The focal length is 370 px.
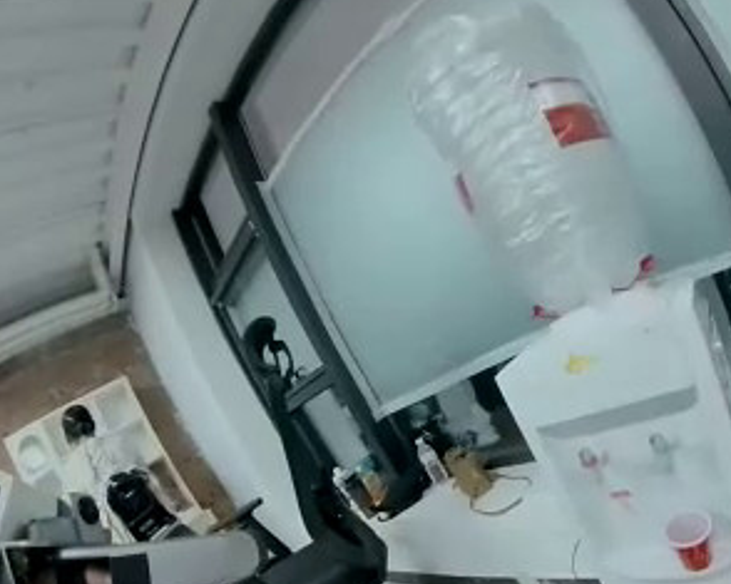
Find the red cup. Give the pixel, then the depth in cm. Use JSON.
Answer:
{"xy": [687, 540], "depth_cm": 30.0}

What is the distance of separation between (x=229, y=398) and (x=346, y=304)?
3.872 feet

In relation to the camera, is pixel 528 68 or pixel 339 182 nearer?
pixel 528 68

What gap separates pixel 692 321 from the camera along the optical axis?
1.026 feet

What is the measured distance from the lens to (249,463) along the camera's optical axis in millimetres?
2300

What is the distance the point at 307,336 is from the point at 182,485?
200.6 centimetres

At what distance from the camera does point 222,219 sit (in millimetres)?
2659

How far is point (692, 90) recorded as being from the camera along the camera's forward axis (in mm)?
663

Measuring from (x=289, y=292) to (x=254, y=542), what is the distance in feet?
5.83

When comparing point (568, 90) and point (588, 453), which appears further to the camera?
point (568, 90)

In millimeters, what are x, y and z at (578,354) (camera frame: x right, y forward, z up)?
(263, 420, -68)

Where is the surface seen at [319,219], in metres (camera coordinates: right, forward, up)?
(-0.207, 1.820, 0.320)

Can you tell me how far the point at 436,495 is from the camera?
1366 millimetres

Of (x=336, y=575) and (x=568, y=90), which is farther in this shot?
(x=336, y=575)

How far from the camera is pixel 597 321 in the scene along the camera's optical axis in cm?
42.7

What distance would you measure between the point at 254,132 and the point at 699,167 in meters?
2.05

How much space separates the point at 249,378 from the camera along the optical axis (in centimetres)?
254.6

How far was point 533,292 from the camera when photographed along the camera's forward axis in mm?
548
